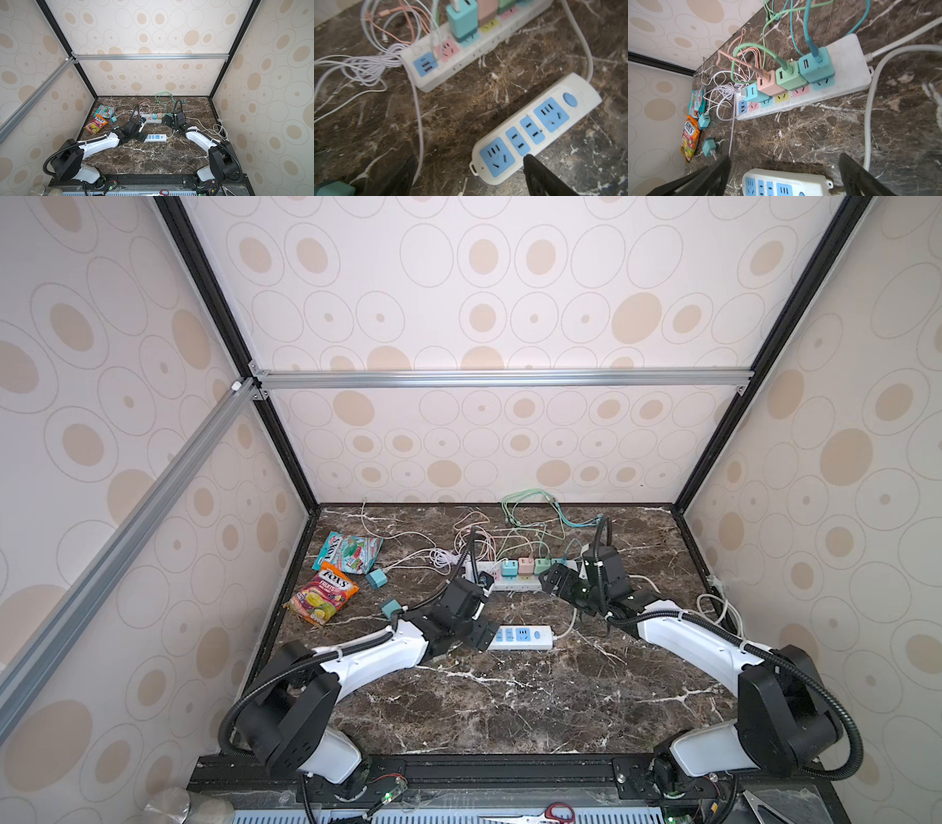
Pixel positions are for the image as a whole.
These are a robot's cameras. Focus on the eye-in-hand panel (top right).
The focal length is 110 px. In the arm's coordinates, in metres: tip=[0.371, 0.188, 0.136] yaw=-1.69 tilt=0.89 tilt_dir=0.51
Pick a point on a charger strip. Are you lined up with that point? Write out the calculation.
Charger strip: at (845, 50)
Going straight down, the gripper lands at: (824, 140)
Error right in the image ≈ 0.049 m
Error up in the image ≈ 0.127 m
Image right, in the arm's axes = (cos(yaw), sin(yaw)) = (cos(-1.69), sin(-1.69)) = (-0.119, -0.993)
Image up, in the arm's axes = (-sin(yaw), cos(yaw)) = (0.993, -0.119)
Move = error right · image right + error up · image up = 0.049 · (-0.119, -0.993) + 0.127 · (0.993, -0.119) = (0.120, -0.064) m
Target = tip + move = (0.371, 0.188) + (0.120, -0.064) = (0.491, 0.124) m
Length of the move = √(0.120² + (-0.064)²) = 0.136 m
Lined up (within 0.02 m)? 0.136 ≥ 0.02, so no
